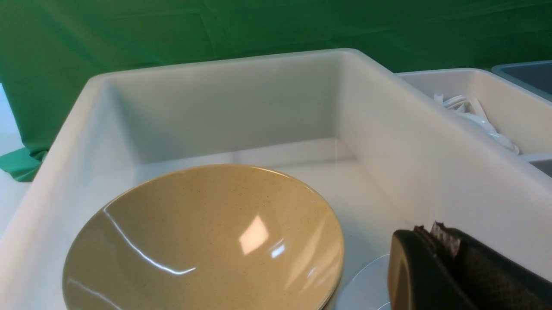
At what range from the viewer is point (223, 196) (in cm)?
42.8

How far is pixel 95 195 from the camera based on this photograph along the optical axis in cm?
41.5

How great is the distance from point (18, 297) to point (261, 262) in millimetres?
213

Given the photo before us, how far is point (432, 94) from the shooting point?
70.9cm

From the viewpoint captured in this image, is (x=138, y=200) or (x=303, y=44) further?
(x=303, y=44)

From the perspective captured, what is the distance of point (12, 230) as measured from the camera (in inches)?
11.17

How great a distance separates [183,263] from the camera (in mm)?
398

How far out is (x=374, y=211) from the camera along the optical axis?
502mm

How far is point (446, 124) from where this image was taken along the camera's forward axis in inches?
15.23

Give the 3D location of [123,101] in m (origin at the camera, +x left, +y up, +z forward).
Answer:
(0.220, 0.084, 0.558)

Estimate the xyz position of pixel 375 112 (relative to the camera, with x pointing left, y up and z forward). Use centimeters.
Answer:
(-13.2, 6.5, 52.8)

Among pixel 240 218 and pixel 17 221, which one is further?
pixel 240 218

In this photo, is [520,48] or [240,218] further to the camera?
[520,48]

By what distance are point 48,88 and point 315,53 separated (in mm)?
409

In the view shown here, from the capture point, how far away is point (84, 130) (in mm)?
427

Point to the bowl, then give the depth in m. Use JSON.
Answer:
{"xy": [207, 240], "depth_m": 0.413}

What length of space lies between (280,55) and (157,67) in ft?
0.599
